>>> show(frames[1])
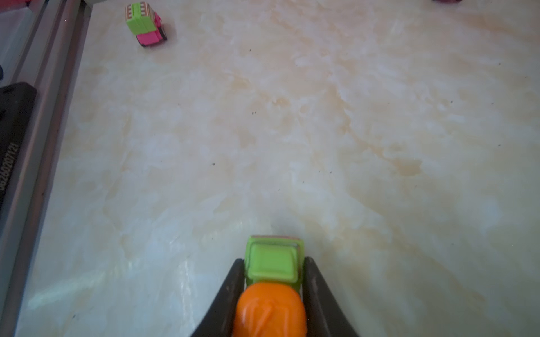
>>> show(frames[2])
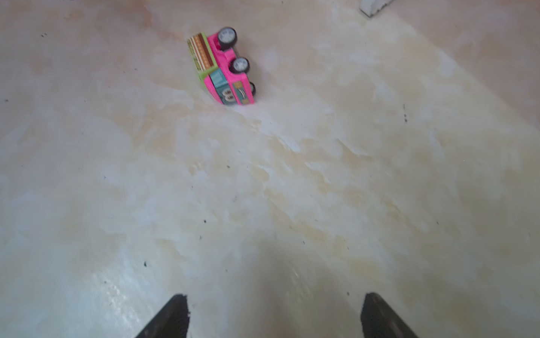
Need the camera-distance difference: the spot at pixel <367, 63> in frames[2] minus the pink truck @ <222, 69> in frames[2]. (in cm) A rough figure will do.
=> 3cm behind.
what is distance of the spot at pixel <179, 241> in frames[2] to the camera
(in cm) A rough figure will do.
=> The depth is 16cm.
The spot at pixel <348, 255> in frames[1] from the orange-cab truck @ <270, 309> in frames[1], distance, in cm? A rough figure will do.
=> The distance is about 7cm.
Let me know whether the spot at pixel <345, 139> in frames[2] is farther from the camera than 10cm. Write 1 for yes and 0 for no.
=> 1
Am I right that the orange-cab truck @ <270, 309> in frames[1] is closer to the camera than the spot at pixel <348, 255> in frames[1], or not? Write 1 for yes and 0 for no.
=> 1
